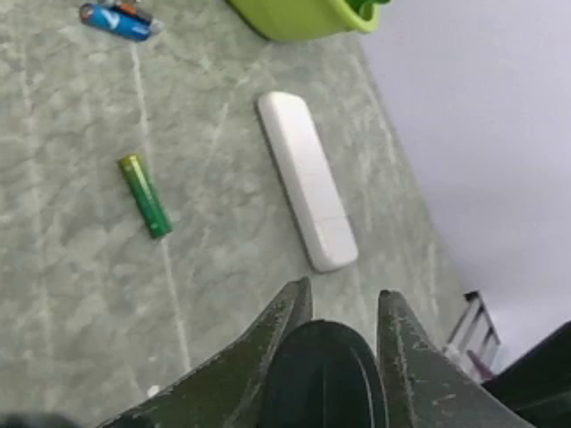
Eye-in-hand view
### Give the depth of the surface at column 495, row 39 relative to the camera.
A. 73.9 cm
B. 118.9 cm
A. 73.9 cm

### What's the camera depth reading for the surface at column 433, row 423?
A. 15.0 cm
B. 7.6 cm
B. 7.6 cm

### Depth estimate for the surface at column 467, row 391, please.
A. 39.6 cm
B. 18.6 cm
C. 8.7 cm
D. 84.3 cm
C. 8.7 cm

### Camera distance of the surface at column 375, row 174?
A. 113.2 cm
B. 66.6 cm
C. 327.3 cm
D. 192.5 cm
B. 66.6 cm

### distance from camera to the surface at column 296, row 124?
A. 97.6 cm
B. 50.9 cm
B. 50.9 cm

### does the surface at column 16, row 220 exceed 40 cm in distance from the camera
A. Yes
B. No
B. No

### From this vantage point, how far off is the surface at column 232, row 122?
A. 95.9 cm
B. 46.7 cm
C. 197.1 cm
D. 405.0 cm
B. 46.7 cm

